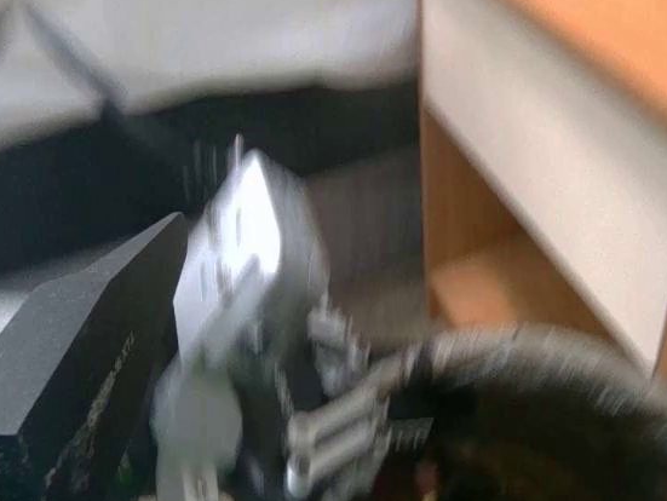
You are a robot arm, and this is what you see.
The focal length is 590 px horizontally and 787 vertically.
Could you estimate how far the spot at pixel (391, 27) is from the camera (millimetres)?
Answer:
661 mm
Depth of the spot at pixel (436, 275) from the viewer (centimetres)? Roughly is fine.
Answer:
80 cm
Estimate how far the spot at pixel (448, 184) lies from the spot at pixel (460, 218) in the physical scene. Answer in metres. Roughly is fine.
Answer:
0.05 m
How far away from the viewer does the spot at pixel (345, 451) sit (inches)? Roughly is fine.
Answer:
11 in
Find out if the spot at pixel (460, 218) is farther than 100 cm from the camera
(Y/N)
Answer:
N
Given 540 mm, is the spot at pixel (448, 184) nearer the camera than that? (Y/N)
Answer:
N
